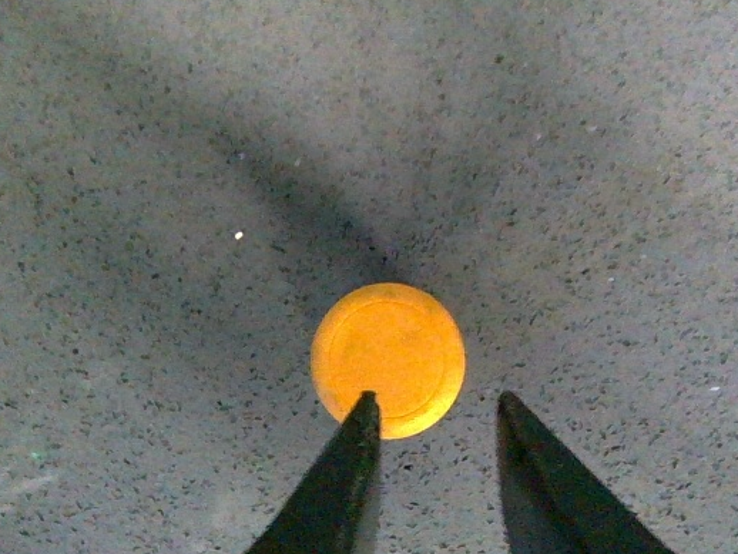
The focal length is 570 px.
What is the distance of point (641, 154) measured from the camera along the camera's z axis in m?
0.221

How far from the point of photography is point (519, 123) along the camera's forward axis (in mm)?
225

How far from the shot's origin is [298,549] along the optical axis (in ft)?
0.209

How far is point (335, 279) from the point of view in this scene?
21.8 centimetres

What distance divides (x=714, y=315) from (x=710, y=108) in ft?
0.276

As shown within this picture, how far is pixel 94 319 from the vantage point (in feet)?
0.724

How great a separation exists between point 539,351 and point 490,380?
0.021 metres

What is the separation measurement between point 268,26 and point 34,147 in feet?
0.349

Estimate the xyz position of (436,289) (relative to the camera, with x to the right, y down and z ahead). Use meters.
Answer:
(0.026, 0.005, 0.216)

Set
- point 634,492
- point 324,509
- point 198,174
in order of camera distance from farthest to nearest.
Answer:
point 198,174, point 634,492, point 324,509

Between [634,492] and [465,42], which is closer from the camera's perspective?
[634,492]

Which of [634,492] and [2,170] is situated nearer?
[634,492]

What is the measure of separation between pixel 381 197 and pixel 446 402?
0.349ft

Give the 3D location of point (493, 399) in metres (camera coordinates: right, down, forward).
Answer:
(0.046, 0.045, 0.208)

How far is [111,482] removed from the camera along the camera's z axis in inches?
8.30

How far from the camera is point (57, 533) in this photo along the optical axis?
20.9 cm

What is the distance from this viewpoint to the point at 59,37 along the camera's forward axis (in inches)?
9.46

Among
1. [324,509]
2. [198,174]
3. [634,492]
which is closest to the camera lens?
[324,509]

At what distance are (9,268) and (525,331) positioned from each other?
201 mm

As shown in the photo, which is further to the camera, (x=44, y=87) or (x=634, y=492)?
(x=44, y=87)

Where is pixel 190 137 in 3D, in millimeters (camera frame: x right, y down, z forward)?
(-71, -56, 230)

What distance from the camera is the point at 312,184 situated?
225 mm

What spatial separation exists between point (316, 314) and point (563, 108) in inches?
5.04
